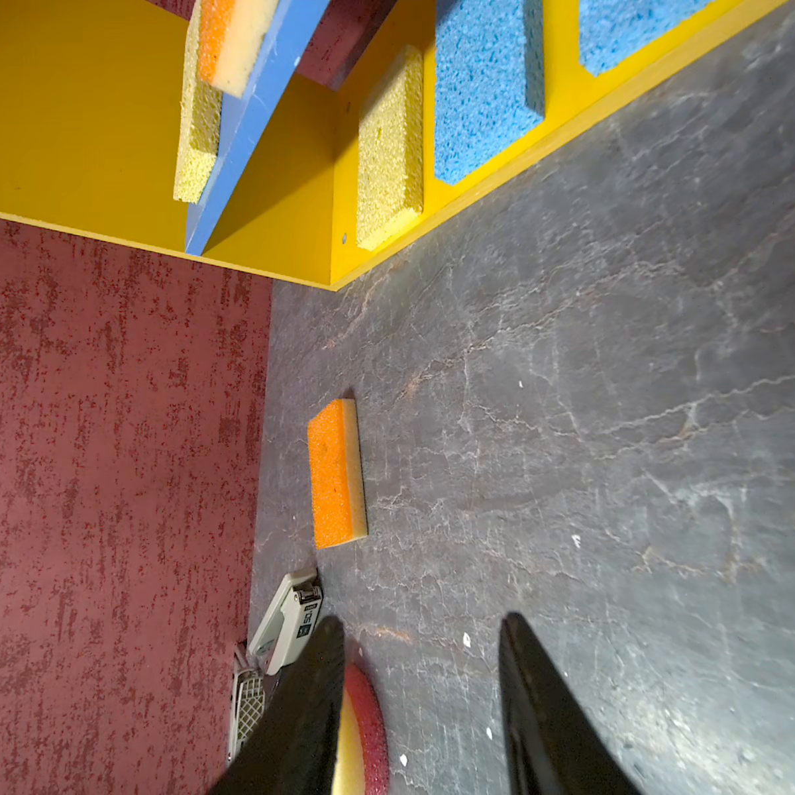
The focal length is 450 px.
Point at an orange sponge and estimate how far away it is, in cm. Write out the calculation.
Pixel: (331, 432)
Endpoints: (329, 404), (341, 542)
Apparent size = √((341 - 329)² + (542 - 404)²) = 139 px
Real size ≈ 11.5 cm
Depth = focal length · real size / apparent size = 450 · 11.5 / 139 = 37.2 cm
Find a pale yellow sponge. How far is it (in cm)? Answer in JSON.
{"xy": [203, 101], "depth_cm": 26.6}
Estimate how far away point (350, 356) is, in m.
0.431
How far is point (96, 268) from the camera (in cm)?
60.4
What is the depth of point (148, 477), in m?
0.632
